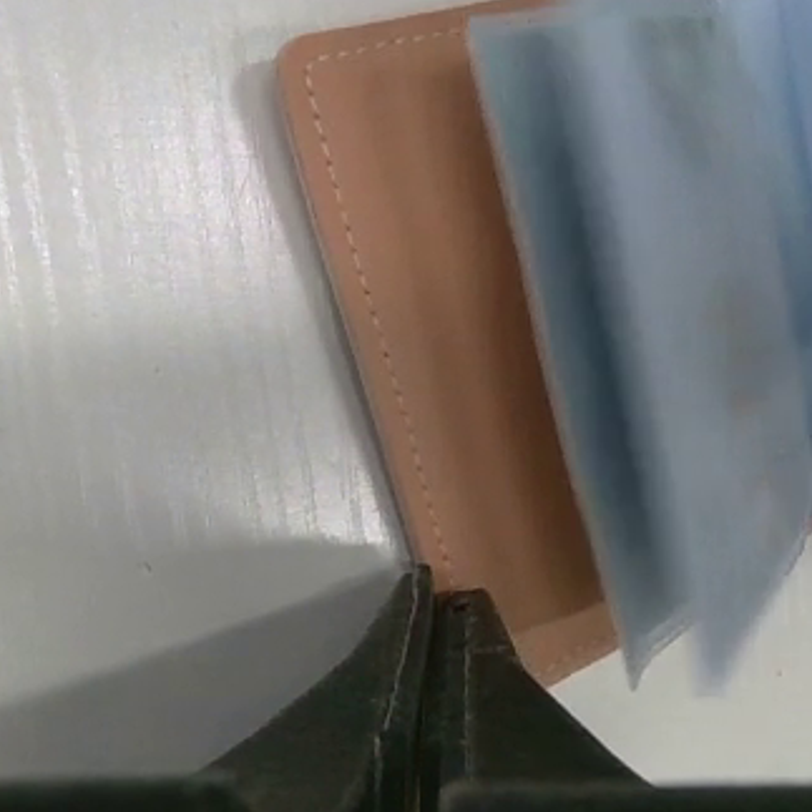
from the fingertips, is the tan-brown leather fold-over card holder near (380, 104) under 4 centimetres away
No

